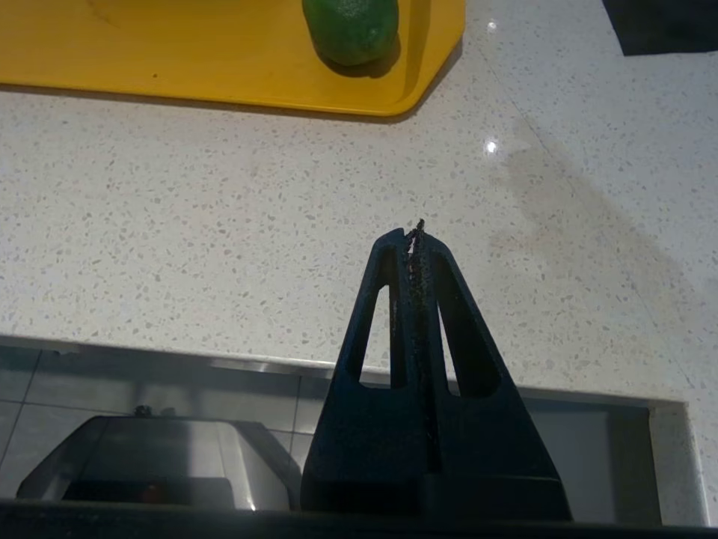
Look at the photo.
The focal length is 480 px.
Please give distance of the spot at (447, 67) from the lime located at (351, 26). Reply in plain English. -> About 9.5 cm apart.
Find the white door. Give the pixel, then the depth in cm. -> I don't see a white door.
